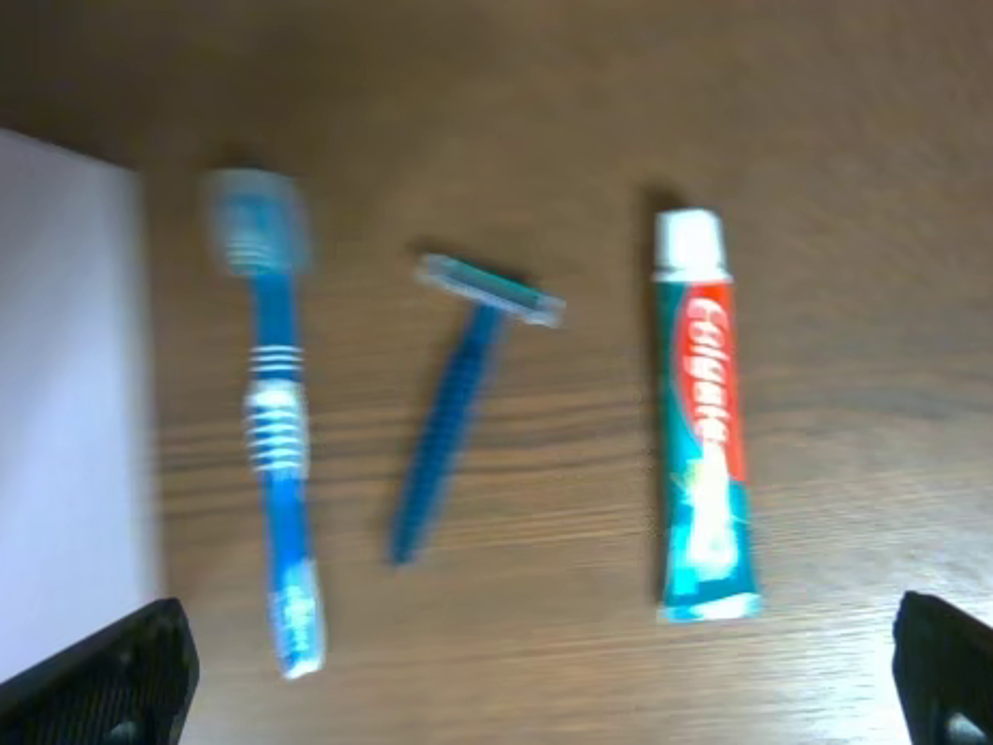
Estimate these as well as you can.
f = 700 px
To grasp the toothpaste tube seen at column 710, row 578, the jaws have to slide right.
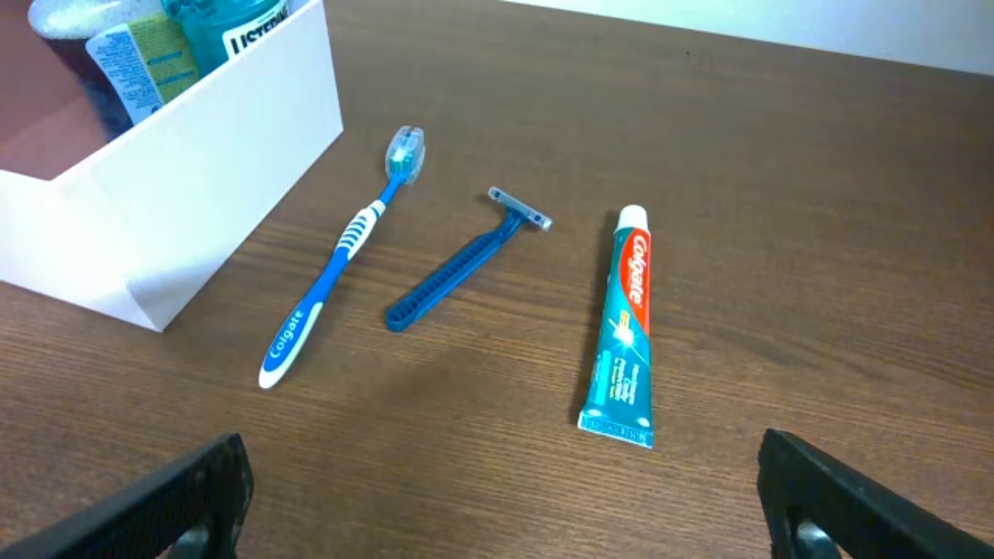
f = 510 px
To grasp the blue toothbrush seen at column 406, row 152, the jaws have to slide left.
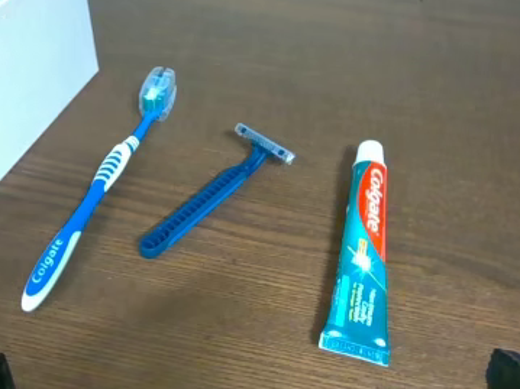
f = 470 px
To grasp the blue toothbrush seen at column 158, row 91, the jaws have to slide left.
